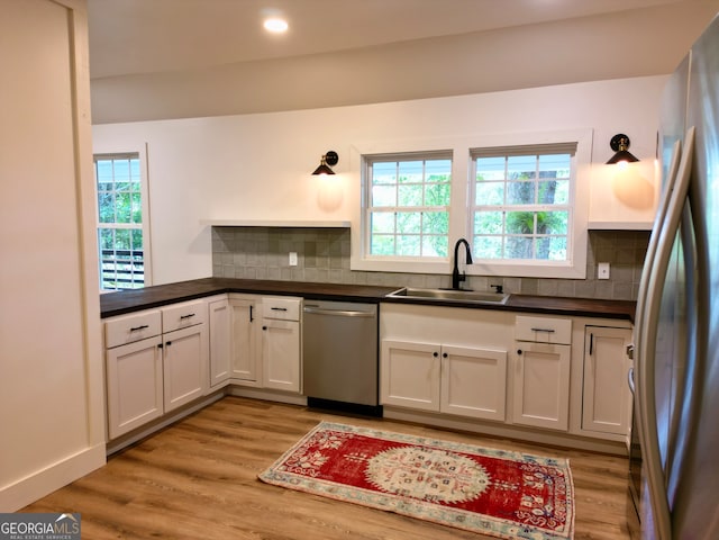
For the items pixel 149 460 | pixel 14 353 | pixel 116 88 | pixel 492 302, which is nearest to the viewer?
pixel 14 353

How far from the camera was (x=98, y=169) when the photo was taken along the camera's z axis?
4.79 m

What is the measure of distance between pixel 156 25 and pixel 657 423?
3069mm

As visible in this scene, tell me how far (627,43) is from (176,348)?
3438 millimetres

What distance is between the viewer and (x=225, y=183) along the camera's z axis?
4336 millimetres

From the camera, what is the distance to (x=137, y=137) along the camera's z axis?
4523 millimetres

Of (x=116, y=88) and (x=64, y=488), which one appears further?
(x=116, y=88)

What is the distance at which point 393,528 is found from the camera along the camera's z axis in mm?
2172

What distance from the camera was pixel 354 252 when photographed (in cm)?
395

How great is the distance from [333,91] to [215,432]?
2656mm

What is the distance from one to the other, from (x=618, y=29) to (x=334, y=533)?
3097 millimetres

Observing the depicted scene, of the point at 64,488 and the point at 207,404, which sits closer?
the point at 64,488

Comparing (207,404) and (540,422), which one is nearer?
(540,422)

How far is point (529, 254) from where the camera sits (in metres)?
3.58

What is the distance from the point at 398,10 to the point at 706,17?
5.51 ft

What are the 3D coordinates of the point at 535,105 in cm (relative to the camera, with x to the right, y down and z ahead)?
(124, -116, 336)

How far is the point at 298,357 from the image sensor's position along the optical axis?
3592mm

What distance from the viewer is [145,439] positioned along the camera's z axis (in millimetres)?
3057

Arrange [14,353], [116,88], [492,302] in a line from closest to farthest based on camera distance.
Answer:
1. [14,353]
2. [492,302]
3. [116,88]

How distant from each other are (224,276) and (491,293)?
240 centimetres

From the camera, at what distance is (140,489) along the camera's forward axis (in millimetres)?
2459

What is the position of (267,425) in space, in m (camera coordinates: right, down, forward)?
(-0.63, 1.08, 3.29)

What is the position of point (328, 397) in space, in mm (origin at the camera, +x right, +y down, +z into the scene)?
(-228, 940, 3504)
